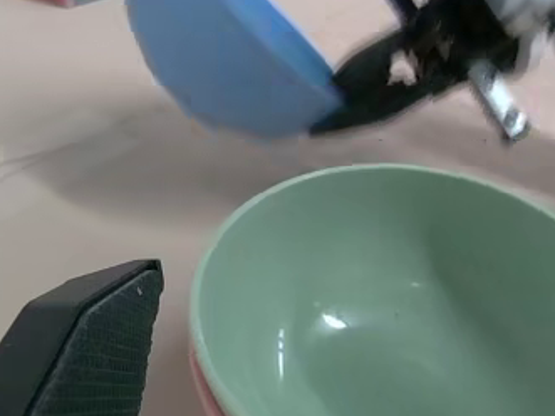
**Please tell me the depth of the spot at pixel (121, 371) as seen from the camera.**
0.084 m

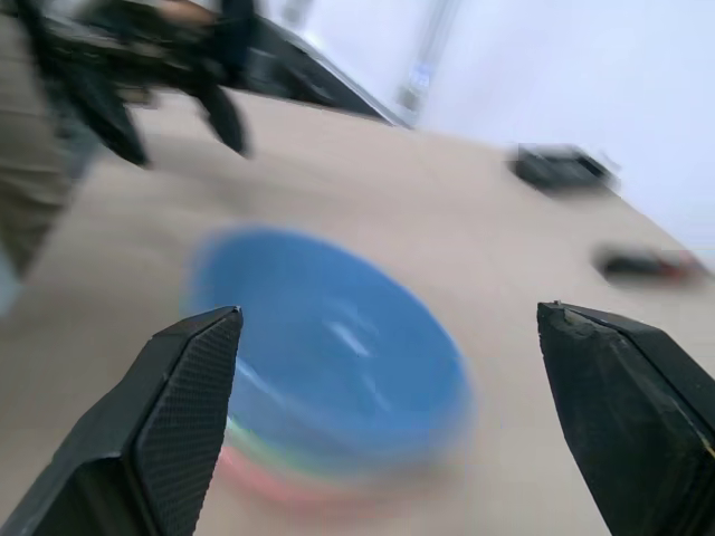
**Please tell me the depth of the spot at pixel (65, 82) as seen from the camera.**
0.248 m

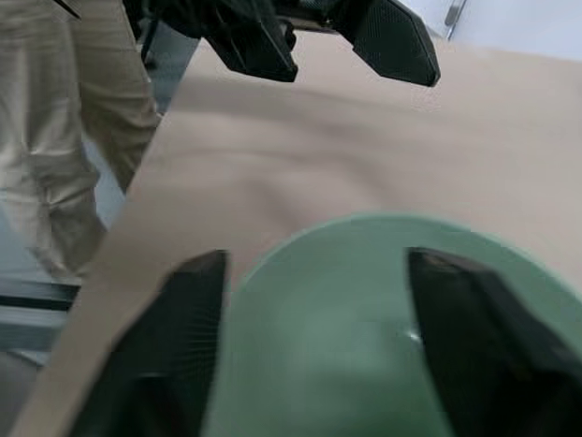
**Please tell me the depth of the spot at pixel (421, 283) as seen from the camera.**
0.094 m

